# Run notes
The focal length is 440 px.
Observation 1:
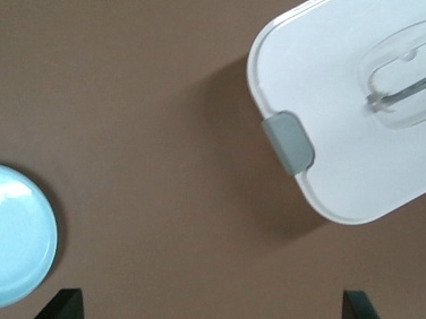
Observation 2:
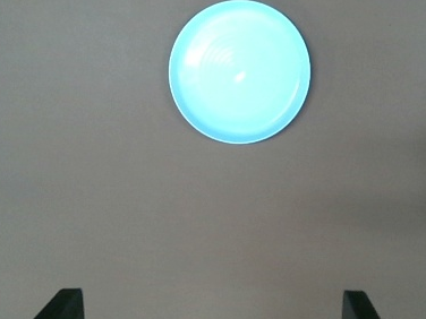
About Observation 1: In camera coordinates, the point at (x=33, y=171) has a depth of 59.2cm.
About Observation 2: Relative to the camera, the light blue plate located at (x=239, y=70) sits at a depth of 57.7cm.
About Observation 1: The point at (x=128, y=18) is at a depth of 58.3cm.
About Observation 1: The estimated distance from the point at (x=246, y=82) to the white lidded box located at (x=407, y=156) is 23.5cm.
